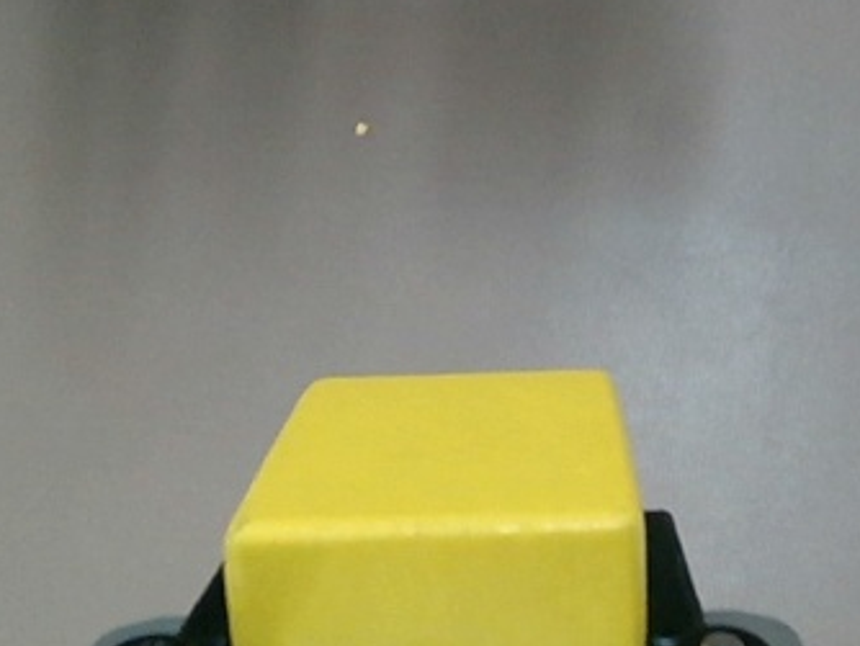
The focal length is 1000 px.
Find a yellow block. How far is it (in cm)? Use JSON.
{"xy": [436, 552], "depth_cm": 11.9}
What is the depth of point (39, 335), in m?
0.399
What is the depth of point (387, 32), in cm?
37.6
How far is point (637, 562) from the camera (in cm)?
11.9
